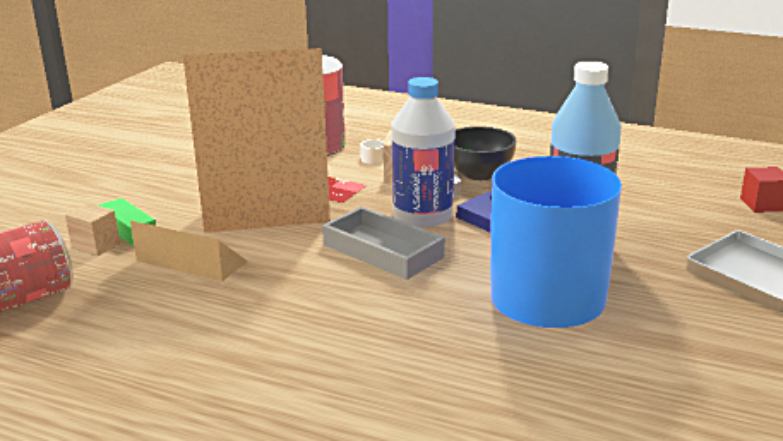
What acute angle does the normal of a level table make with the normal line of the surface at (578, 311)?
Roughly 87°
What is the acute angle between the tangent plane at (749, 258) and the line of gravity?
Roughly 90°
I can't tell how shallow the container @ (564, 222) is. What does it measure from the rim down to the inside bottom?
Roughly 4.4 inches
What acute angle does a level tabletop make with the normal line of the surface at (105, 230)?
Roughly 0°
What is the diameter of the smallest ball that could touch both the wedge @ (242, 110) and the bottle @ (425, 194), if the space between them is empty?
Roughly 2.7 inches
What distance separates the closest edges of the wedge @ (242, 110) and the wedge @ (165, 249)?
Roughly 1.3 inches
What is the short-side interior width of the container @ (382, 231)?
Roughly 1.9 inches
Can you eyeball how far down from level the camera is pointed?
Roughly 26°
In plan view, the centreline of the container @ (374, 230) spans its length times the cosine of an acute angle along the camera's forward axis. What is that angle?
Roughly 48°
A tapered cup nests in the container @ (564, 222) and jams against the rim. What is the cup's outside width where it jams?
Roughly 4.2 inches
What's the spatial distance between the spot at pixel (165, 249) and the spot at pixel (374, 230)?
Roughly 8.2 inches
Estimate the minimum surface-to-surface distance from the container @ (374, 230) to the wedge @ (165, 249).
Roughly 3.0 inches
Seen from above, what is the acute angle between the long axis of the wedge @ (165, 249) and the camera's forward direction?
Roughly 64°
